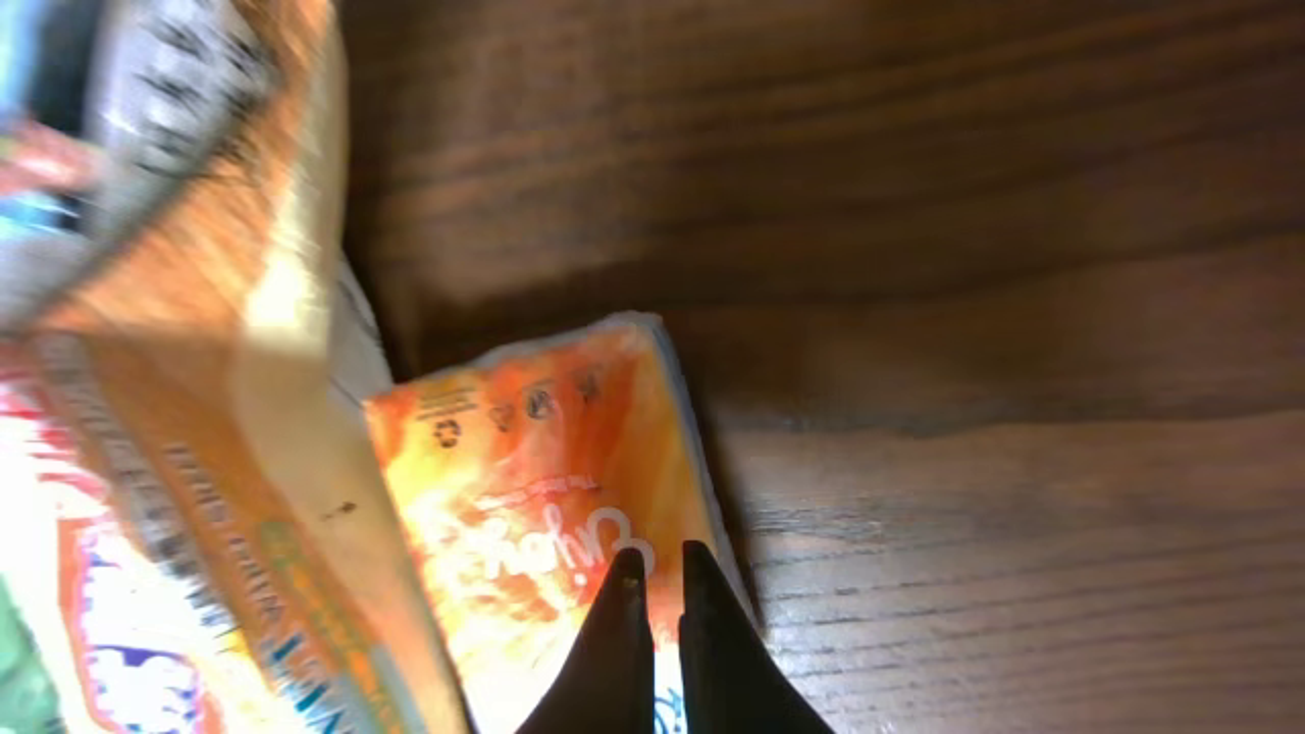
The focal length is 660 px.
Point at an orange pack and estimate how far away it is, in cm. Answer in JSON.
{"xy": [537, 445], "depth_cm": 10.3}
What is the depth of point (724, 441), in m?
0.130
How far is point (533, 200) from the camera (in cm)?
13.1
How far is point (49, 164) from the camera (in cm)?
7.5
